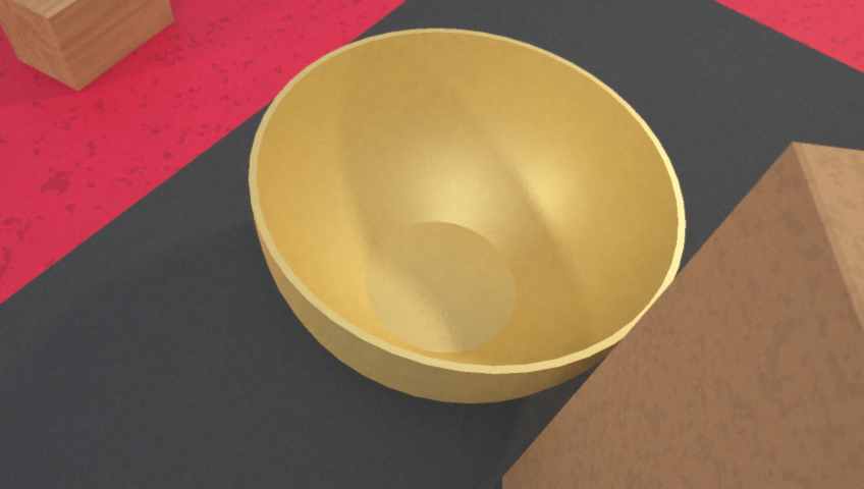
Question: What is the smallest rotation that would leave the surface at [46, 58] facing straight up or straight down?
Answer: 90 deg

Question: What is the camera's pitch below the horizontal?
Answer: 55 deg

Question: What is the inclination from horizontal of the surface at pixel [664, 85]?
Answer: 0 deg

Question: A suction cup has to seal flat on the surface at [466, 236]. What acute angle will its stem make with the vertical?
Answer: 0 deg

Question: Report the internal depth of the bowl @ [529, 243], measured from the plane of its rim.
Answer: 8.8 centimetres

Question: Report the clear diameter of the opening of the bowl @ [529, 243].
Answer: 16.6 centimetres

